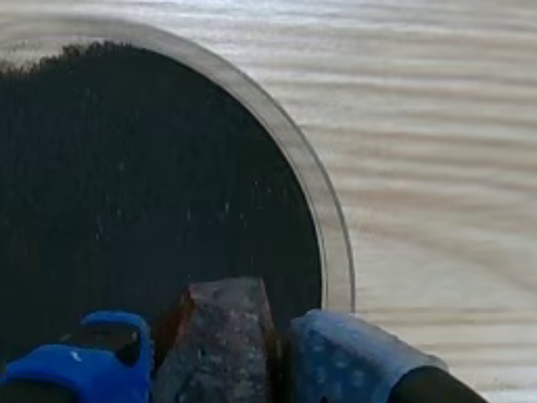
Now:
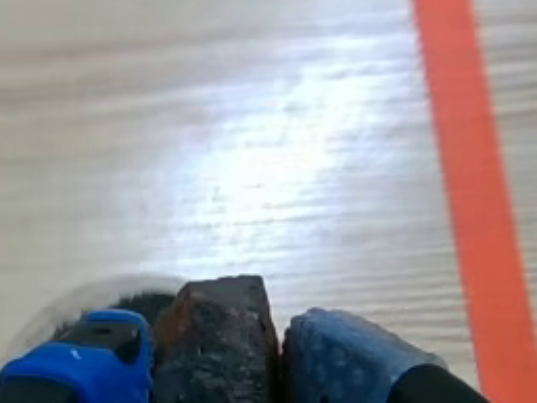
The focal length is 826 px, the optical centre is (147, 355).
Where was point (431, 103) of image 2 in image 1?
out of view
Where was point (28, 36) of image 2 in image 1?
out of view
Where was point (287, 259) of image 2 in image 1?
[367, 24]
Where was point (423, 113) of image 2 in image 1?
out of view
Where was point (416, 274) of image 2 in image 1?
out of view
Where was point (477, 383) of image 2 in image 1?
out of view
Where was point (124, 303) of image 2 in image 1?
[69, 65]
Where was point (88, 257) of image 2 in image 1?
out of view
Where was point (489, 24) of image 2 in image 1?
out of view
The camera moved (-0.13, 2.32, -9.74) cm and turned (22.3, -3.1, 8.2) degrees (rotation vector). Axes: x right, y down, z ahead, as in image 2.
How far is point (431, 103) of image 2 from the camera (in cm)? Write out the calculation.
Match in image 1: out of view, so can't triangulate
Estimated depth ~ 25.6 cm
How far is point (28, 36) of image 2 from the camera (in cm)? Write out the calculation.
Match in image 1: out of view, so can't triangulate
Estimated depth ~ 25.1 cm
